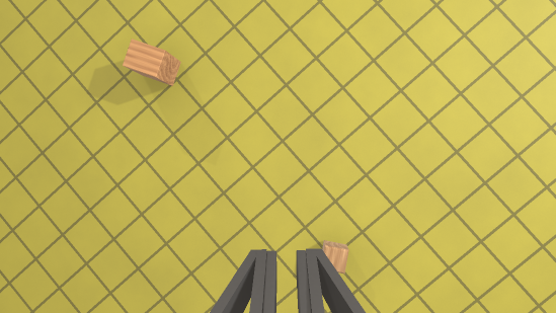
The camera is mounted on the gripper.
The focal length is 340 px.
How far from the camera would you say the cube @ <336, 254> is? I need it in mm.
273
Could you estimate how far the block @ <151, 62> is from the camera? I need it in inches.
10.7
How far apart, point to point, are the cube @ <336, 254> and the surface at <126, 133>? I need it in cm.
21.6
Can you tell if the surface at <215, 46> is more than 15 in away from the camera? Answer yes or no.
No.
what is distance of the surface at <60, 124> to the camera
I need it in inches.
12.5
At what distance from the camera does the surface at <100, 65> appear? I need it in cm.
31.3
